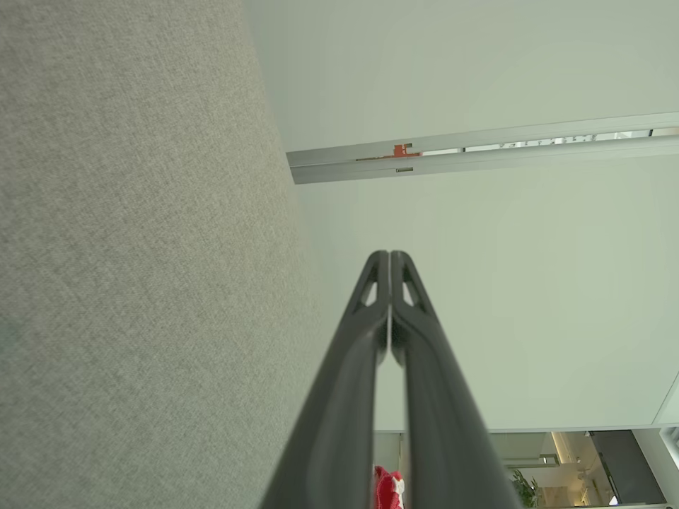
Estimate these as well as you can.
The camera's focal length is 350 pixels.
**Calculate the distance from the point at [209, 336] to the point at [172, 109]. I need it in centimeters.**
14 centimeters

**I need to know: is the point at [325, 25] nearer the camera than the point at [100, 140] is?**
no

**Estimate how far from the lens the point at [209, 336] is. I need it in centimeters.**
23 centimeters

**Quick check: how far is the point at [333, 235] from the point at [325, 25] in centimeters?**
42 centimeters

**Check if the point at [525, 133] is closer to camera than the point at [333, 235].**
yes

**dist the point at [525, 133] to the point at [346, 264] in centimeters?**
48 centimeters

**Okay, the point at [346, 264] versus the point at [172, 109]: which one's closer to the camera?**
the point at [172, 109]

